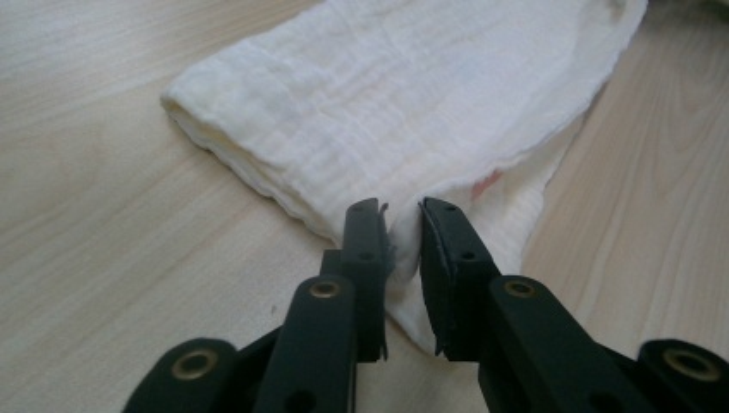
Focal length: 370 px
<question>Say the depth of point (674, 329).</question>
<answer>13.0 cm</answer>
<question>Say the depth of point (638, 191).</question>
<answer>16.5 cm</answer>
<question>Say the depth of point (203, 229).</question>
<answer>11.8 cm</answer>
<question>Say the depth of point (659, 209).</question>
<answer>16.2 cm</answer>
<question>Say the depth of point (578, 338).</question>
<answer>5.7 cm</answer>
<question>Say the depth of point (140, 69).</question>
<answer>15.0 cm</answer>
